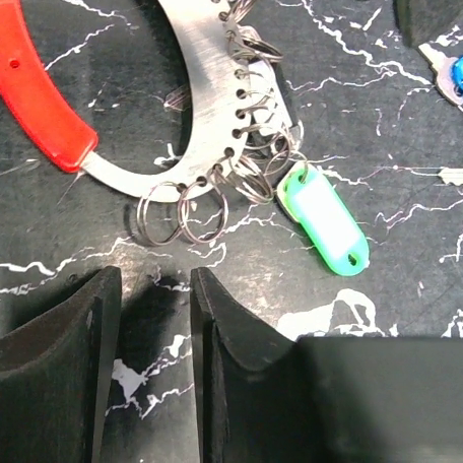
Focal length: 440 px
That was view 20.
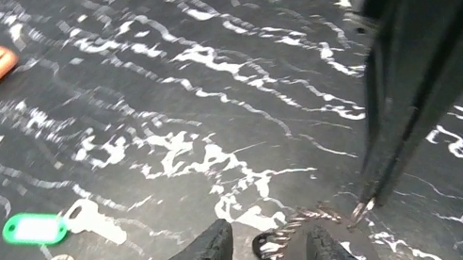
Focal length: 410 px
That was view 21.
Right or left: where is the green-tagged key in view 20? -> right
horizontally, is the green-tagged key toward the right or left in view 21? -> left
